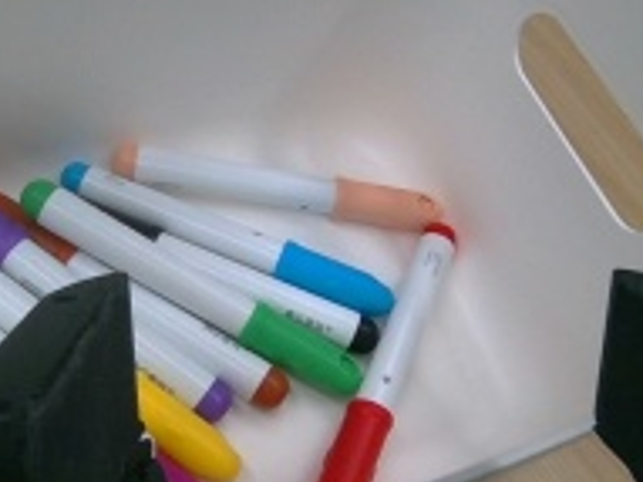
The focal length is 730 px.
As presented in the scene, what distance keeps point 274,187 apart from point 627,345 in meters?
0.220

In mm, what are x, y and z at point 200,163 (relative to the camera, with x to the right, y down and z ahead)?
(-49, -31, 292)

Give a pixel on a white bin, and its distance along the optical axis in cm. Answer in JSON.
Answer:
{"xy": [297, 15], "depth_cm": 27.0}

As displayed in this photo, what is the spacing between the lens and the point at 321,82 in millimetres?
303

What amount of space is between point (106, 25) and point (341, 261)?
12.7 cm

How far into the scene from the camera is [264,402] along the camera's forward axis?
25.2 centimetres

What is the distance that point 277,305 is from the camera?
0.270 meters

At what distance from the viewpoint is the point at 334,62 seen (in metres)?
0.295

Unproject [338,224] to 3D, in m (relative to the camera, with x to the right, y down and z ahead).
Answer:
(0.007, -0.007, 0.311)

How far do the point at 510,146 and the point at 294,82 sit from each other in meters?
0.090

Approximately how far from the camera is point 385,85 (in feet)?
0.993

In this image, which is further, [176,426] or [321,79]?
[321,79]

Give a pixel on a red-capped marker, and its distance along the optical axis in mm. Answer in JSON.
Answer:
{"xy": [371, 402], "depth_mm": 252}

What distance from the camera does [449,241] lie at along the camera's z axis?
0.300 meters

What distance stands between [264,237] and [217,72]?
0.065 meters

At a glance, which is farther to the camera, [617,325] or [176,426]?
[176,426]

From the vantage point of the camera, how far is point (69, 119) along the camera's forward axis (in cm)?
26.6

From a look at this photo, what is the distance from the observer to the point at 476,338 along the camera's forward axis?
0.292 meters

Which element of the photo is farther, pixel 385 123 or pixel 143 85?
pixel 385 123
